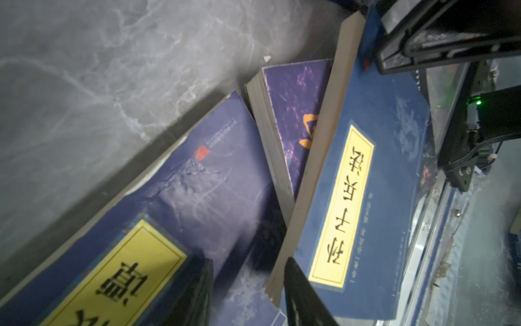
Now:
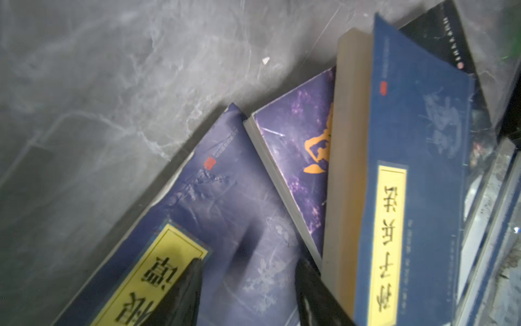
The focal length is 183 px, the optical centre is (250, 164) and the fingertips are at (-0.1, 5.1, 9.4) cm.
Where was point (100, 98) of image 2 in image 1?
[68, 51]
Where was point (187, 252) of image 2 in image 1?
[162, 256]
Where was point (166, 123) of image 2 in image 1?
[152, 100]
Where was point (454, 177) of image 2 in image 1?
[410, 179]
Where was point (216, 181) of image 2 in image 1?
[206, 174]
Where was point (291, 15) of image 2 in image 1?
[294, 22]
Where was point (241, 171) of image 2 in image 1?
[235, 167]
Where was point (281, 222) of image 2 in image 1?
[269, 227]
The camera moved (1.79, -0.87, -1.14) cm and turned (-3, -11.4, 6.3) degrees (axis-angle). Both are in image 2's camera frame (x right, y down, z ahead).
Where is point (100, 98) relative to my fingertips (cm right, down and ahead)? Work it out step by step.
Match in image 1: (68, 51)
Lens distortion: small
Without the rotation = (68, 51) rotated by (3, 11.4, -6.3) degrees = (116, 73)
Shift in y = 73 − 98 = -25 px
Pixels from centre = 73 − 164 = -91 px
Depth = (focal length × move down − pixels from centre × move ahead) / shift = (183 × (-0.87) − (-91) × (-1.14)) / (-25) = (-159.21 − 103.74) / (-25) = -262.95 / (-25) = 10.5 cm
Right of the camera ≈ -8.6 cm
Down from the camera ≈ -3.6 cm
Offset = (right, down, depth) − fingertips = (-8.6, -3.6, 10.5) − (-0.1, 5.1, 9.4) = (-8.5, -8.7, 1.1) cm
Would closing now pinch that exact spot? no
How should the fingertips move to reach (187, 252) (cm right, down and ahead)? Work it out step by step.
Match in image 1: (162, 256)
Lens distortion: small
Without the rotation = (162, 256) rotated by (3, 11.4, -6.3) degrees = (214, 245)
Shift in x = 214 − 187 = 27 px
Pixels from centre = 214 − 250 = -36 px
Depth = (focal length × move right − pixels from centre × move ahead) / shift = (183 × 1.79 − (-36) × (-1.14)) / 27 = (327.57 − 41.04) / 27 = 286.53 / 27 = 10.6 cm
Right of the camera ≈ -3.7 cm
Down from the camera ≈ 4.8 cm
Offset = (right, down, depth) − fingertips = (-3.7, 4.8, 10.6) − (-0.1, 5.1, 9.4) = (-3.6, -0.3, 1.2) cm
Would closing now pinch that exact spot? maybe
